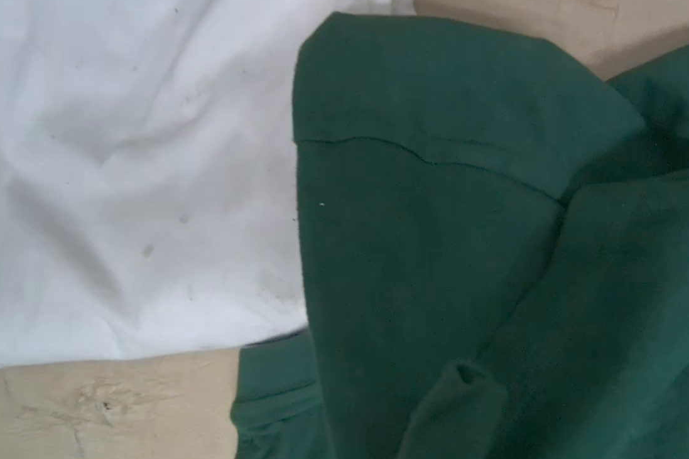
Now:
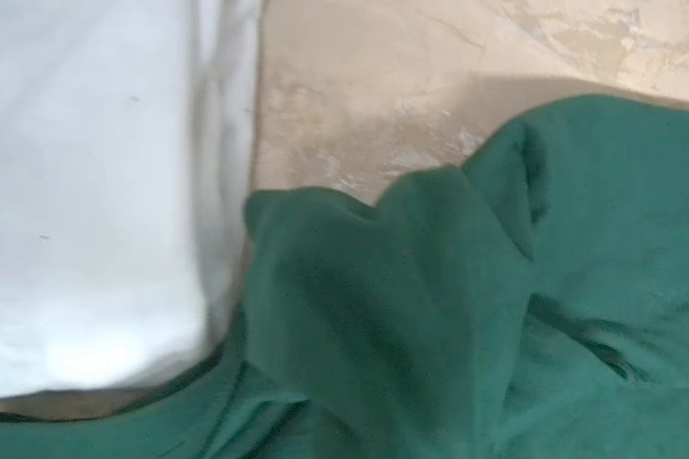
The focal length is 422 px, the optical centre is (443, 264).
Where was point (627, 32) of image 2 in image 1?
out of view
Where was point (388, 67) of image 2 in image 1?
hidden
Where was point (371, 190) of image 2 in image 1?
hidden
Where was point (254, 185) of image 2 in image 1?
hidden
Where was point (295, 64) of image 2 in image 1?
hidden
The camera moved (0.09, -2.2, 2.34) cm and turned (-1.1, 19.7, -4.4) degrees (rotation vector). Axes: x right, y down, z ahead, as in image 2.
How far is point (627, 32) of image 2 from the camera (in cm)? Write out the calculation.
In image 1: out of view, so can't triangulate
Depth by eye ≈ 23.1 cm
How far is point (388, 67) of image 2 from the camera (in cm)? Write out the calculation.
In image 1: hidden, so can't triangulate
Depth by eye ≈ 20.5 cm
